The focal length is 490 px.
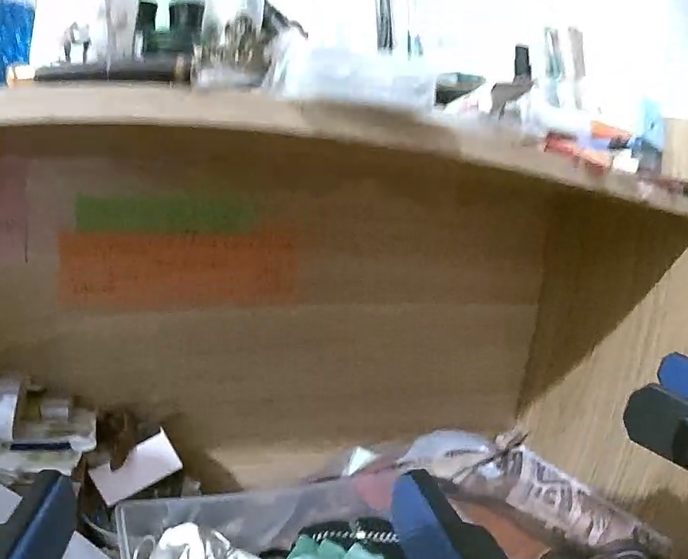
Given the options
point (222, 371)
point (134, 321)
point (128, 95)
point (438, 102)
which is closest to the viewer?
point (128, 95)

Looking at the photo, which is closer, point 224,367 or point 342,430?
point 224,367

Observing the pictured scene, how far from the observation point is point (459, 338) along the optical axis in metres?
0.533

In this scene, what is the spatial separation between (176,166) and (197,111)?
0.712 feet

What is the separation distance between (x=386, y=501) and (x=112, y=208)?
345 mm

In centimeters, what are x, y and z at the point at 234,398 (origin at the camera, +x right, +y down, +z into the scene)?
(-10.1, 11.1, 43.8)

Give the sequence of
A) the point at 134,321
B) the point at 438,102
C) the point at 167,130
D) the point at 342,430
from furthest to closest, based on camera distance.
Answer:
the point at 342,430
the point at 134,321
the point at 438,102
the point at 167,130

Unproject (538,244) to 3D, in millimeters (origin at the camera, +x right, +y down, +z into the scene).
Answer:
(236, -47, 554)

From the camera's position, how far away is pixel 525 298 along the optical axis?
563 mm

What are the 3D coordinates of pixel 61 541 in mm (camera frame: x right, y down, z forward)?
(-60, 57, 82)

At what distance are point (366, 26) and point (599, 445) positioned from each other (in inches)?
18.50

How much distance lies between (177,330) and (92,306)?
7.7 centimetres

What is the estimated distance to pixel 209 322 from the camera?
415 millimetres

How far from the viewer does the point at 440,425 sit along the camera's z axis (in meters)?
0.550

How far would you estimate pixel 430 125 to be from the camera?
22.1 centimetres

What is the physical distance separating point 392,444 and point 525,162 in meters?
0.371

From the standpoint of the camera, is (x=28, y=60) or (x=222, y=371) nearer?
(x=28, y=60)

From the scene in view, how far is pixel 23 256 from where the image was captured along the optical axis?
336 mm

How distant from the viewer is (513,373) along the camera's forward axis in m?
0.580

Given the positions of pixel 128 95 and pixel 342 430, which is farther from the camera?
pixel 342 430

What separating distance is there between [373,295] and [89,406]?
0.946 ft

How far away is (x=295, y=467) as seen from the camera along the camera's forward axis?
48.0cm

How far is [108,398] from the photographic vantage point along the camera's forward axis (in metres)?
0.386
